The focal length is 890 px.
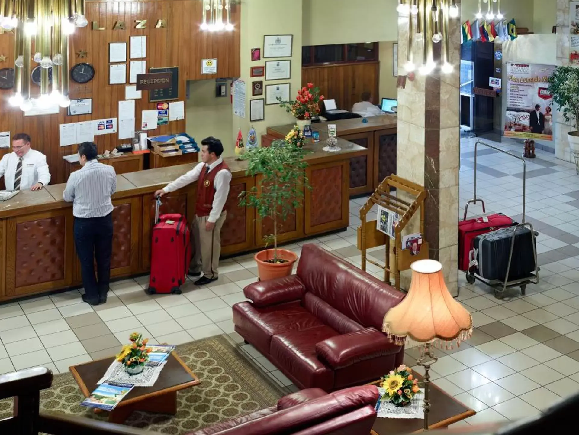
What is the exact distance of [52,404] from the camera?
273 inches

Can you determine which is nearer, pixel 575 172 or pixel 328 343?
pixel 328 343

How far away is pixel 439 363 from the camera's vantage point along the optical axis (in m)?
7.76

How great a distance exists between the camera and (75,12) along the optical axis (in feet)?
10.1

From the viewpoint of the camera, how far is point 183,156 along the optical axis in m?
11.6

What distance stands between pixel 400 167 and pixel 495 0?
11.9 feet

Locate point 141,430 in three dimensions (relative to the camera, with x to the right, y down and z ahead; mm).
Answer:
(-208, 299, 1241)

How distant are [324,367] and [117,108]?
606cm

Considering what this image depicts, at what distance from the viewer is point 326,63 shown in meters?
15.1

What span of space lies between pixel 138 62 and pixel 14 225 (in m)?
3.55

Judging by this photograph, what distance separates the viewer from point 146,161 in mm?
11838

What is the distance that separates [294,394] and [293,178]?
14.0 ft

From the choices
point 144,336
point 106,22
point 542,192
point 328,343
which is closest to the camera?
point 328,343

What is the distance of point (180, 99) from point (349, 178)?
2.60m

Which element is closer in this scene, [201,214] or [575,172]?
[201,214]

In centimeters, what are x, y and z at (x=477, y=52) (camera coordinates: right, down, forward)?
(365, -320, 1735)

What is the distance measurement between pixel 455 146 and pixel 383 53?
289 inches

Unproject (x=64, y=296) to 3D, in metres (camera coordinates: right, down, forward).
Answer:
(-2.37, 0.84, 9.27)

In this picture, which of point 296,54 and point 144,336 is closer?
point 144,336

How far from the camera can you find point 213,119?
1320 centimetres

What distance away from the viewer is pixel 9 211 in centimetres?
872

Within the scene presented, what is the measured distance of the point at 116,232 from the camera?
950 centimetres

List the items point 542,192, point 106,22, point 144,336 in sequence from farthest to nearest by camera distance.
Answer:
point 542,192 > point 106,22 > point 144,336
